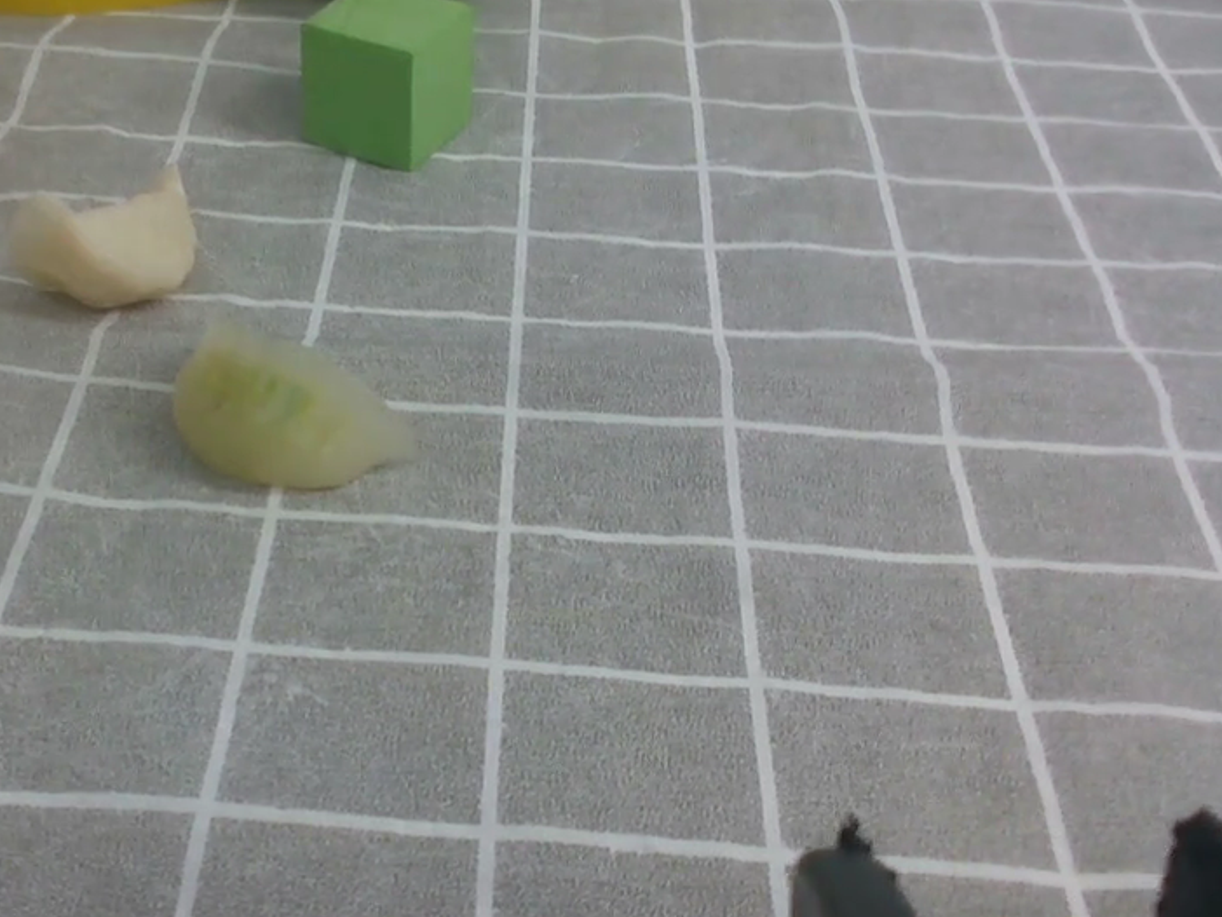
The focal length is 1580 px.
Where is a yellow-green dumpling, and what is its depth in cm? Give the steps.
Pixel: (286, 424)
Edges: (177, 384), (411, 455)
Apparent size = sqrt((411 - 177)**2 + (455 - 384)**2) = 245 px
True size ~ 5.4 cm
Depth = focal length * true size / apparent size = 1580 * 5.4 / 245 = 34.8 cm
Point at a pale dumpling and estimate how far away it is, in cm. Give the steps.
Pixel: (108, 253)
Edges: (14, 264), (193, 226)
Apparent size = sqrt((193 - 14)**2 + (264 - 226)**2) = 183 px
True size ~ 4.6 cm
Depth = focal length * true size / apparent size = 1580 * 4.6 / 183 = 39.7 cm
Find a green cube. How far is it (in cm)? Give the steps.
Pixel: (387, 44)
Edges: (303, 73), (472, 77)
Apparent size = sqrt((472 - 303)**2 + (77 - 73)**2) = 169 px
True size ~ 4.9 cm
Depth = focal length * true size / apparent size = 1580 * 4.9 / 169 = 45.8 cm
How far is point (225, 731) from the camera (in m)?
0.29
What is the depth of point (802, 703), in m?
0.30
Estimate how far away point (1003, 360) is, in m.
0.38
